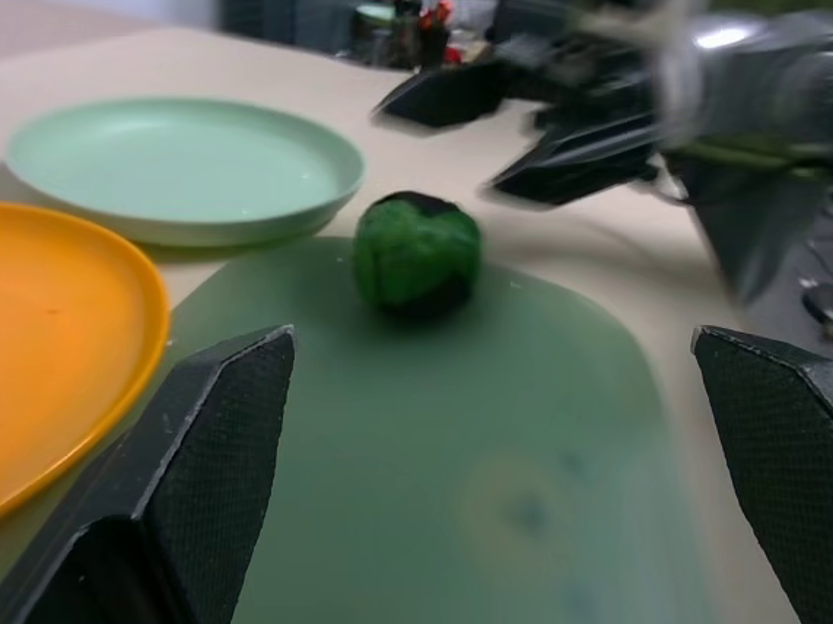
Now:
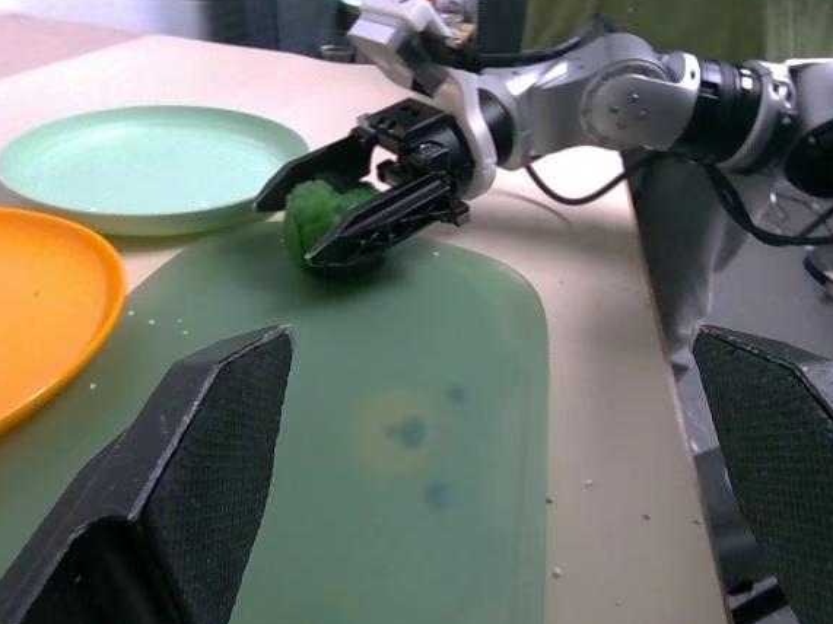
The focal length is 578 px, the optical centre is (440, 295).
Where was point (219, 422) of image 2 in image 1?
on the gripper
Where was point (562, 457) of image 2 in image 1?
[709, 547]
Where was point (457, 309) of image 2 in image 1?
[550, 353]
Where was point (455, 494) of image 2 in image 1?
[600, 600]
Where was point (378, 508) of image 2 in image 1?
[510, 619]
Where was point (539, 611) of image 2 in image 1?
out of view
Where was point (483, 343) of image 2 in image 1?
[588, 396]
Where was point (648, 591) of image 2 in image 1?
out of view
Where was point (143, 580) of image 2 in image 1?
on the gripper
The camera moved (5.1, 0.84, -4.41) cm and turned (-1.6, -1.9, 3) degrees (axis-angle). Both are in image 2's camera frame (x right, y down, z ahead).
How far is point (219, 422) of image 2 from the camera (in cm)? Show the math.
Match in image 1: it moves with the camera, so can't triangulate
Estimated depth ≈ 7.2 cm
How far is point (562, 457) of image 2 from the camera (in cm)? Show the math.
Match in image 1: (709, 547)
Lens distortion: small
With the camera's turn undone = (709, 547) rotated by (1.6, 1.9, -3) degrees = (742, 517)
Shift in x = 742 - 562 = 180 px
Pixels from centre = 742 - 440 = 302 px
Depth = (focal length · move right - pixels from centre · move ahead) / shift = (578 · 5.1 - 302 · (-4.41)) / 180 = (2947.8 - (-1331.82)) / 180 = 4279.62 / 180 = 23.8 cm
